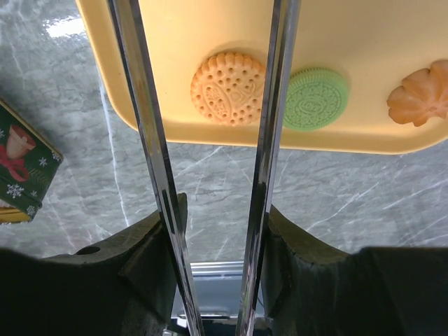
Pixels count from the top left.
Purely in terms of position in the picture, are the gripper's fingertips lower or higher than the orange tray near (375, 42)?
The gripper's fingertips are lower in the picture.
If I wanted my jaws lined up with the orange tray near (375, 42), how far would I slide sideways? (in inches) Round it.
Best guess: 3 in right.
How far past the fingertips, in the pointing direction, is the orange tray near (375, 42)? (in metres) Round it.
The orange tray near (375, 42): 0.06 m.
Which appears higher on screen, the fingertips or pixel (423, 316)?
In the image, the fingertips appear higher than pixel (423, 316).
